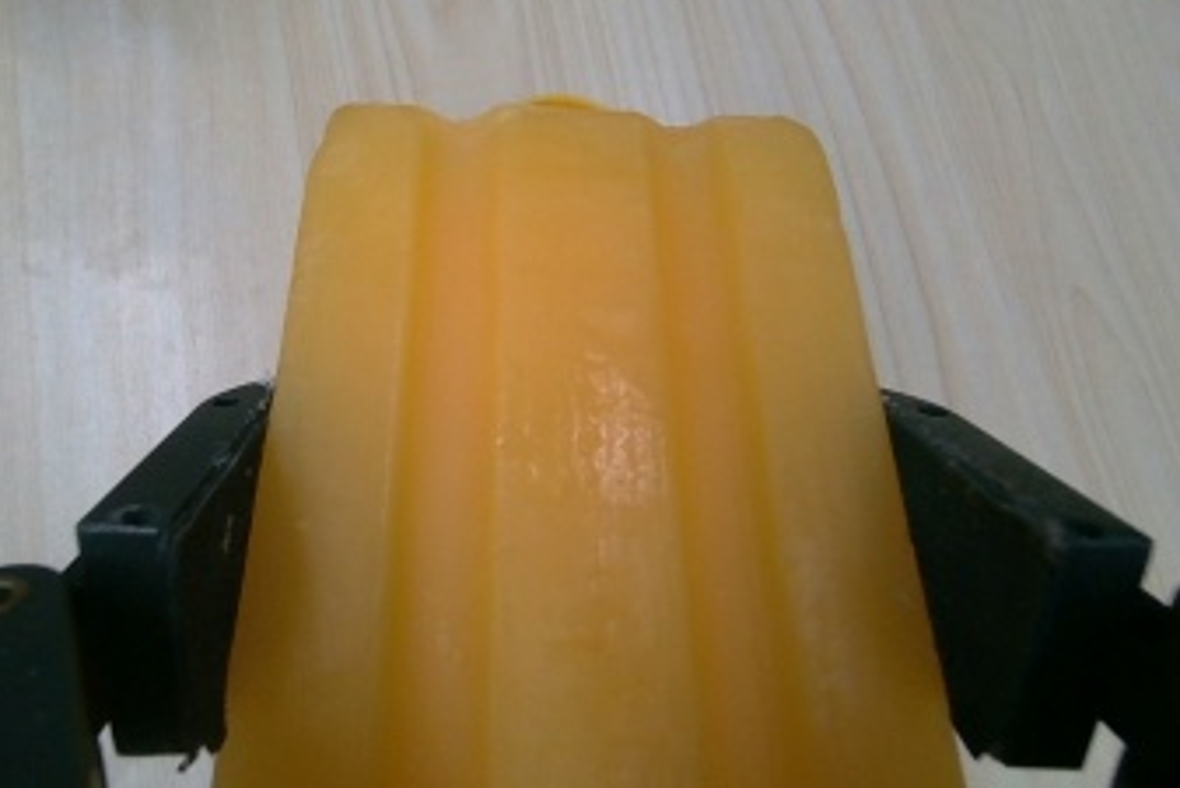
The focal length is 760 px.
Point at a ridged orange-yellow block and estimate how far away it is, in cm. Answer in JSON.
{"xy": [579, 586], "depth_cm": 7.2}
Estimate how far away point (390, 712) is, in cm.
7.0
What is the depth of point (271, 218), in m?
0.232
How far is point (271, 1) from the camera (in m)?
0.249
